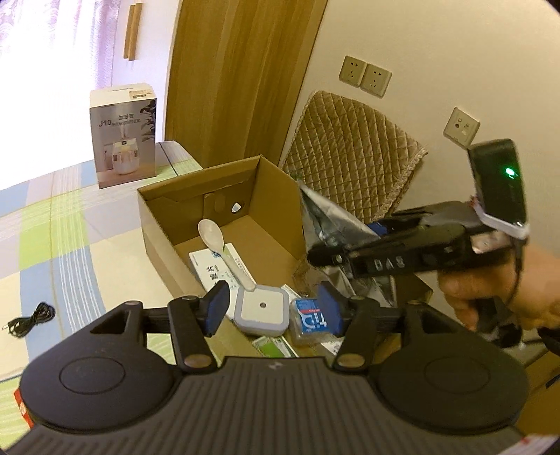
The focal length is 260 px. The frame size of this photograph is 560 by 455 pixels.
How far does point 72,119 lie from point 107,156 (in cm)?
98.5

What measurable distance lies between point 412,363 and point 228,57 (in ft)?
2.432

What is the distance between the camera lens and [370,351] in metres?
0.064

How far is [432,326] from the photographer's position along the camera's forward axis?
7.5 cm

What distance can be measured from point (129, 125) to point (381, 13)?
0.756m

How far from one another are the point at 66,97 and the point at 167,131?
867 mm

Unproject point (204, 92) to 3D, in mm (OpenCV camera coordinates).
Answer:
(-189, -348, 624)

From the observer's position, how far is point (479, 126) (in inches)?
19.48

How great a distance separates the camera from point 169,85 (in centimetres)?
54.2

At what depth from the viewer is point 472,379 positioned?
0.042m

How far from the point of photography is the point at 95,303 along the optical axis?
287 millimetres

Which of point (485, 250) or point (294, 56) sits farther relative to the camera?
point (294, 56)

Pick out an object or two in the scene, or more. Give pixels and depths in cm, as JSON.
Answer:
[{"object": "blue label", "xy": [310, 320], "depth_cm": 29.0}, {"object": "white spoon", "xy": [224, 250], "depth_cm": 38.3}, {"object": "white printed carton", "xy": [210, 270], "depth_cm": 35.4}, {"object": "square grey-and-white gadget", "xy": [263, 310], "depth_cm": 29.4}, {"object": "pouch", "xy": [333, 224], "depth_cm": 22.3}]

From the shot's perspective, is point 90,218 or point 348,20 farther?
point 348,20

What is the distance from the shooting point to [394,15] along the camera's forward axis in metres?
0.526

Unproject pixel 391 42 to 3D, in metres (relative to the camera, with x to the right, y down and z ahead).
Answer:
(0.342, -0.527, 0.575)

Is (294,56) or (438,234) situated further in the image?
(294,56)

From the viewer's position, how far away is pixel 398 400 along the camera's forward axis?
4.3 cm
